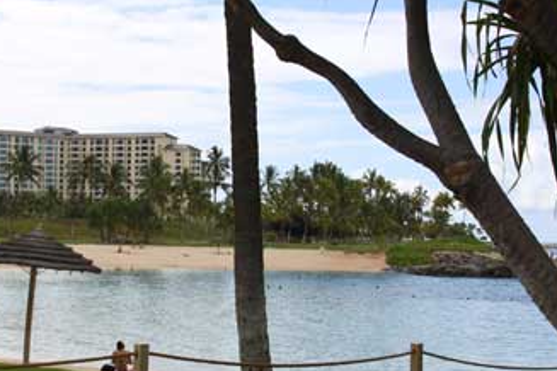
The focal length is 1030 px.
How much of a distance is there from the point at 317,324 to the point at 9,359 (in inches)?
871

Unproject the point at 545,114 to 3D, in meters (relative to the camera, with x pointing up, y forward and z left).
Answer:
(0.40, 5.94, -1.52)

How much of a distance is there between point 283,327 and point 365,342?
5.63 meters

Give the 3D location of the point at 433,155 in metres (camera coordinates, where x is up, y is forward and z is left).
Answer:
(0.13, 4.48, -0.67)

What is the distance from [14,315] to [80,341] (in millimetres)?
9575

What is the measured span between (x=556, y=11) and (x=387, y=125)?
0.85 m

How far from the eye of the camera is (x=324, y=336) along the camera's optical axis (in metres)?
38.6

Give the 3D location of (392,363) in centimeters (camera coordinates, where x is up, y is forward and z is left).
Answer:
(-509, 2944, -326)

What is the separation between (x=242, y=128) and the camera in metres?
10.8

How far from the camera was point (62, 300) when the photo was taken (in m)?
52.9

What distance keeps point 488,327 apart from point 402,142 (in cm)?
4413

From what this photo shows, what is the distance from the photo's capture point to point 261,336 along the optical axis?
1071 centimetres

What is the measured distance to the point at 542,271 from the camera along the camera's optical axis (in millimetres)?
4328

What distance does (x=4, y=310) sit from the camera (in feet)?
141

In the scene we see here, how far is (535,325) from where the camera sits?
162 feet

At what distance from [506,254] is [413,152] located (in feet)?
1.95

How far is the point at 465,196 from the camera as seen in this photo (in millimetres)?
4401

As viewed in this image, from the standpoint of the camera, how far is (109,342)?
3215cm

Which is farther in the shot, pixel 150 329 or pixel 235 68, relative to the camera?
pixel 150 329
